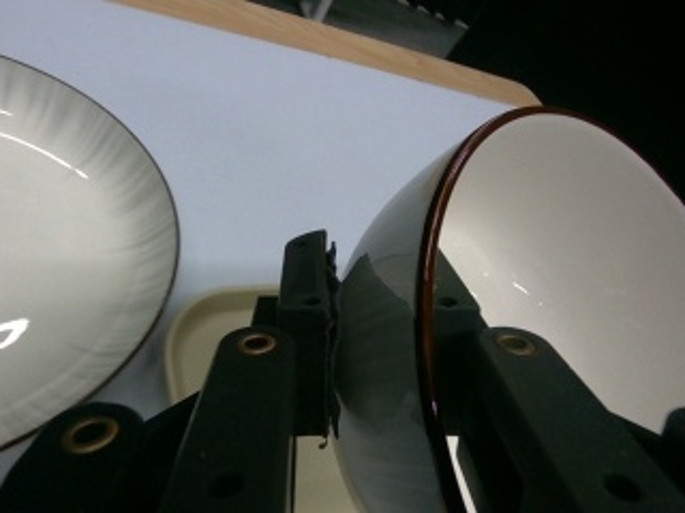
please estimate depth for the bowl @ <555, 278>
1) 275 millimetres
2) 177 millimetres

2

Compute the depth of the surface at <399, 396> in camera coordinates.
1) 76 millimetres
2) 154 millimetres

1

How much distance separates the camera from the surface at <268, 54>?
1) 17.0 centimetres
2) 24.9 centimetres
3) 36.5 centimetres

3

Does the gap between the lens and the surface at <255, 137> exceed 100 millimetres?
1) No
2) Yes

2

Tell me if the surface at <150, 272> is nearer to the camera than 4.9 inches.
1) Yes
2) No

2

